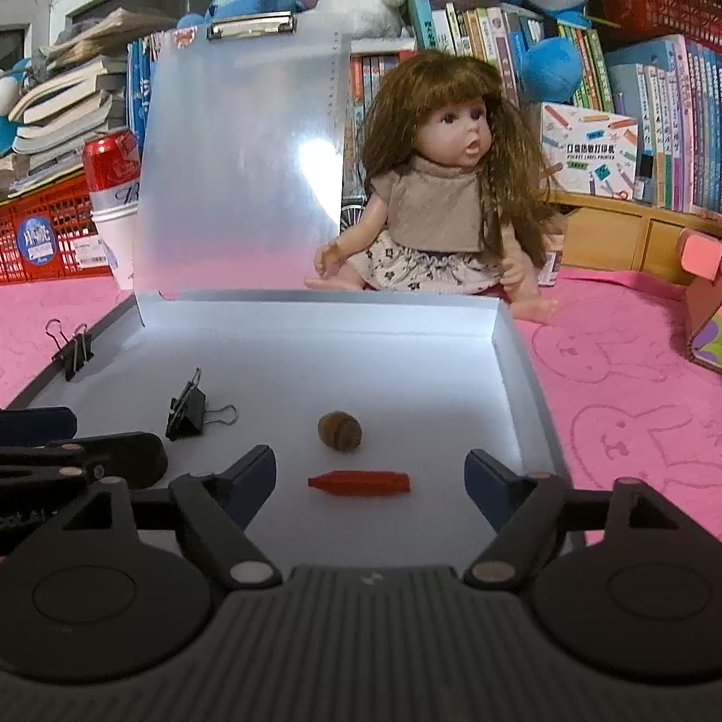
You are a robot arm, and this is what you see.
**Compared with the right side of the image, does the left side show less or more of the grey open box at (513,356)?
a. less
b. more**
a.

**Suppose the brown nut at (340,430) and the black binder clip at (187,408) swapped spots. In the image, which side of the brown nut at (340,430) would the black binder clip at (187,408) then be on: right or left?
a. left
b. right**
b.

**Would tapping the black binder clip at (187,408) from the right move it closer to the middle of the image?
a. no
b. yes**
a.

